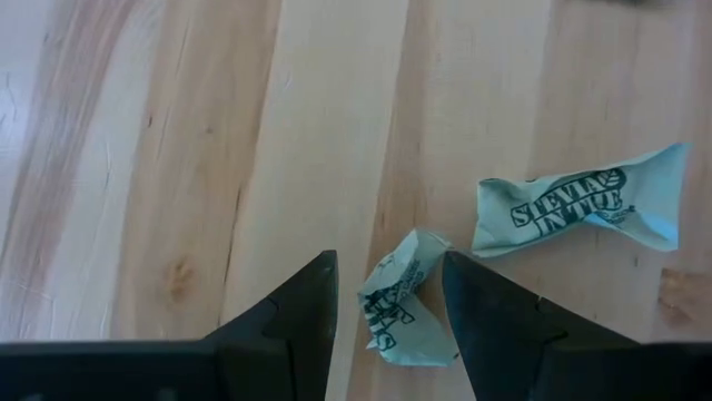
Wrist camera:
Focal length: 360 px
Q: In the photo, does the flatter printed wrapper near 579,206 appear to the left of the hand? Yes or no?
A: no
